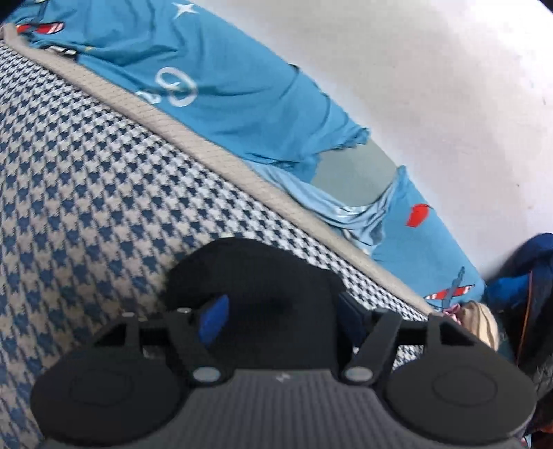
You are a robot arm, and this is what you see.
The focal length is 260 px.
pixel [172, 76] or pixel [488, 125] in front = pixel [172, 76]
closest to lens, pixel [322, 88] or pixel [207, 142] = pixel [207, 142]
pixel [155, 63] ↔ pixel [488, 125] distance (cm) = 64.4
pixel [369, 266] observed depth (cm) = 45.6
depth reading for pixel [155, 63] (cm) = 27.3
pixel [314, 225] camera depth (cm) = 39.7
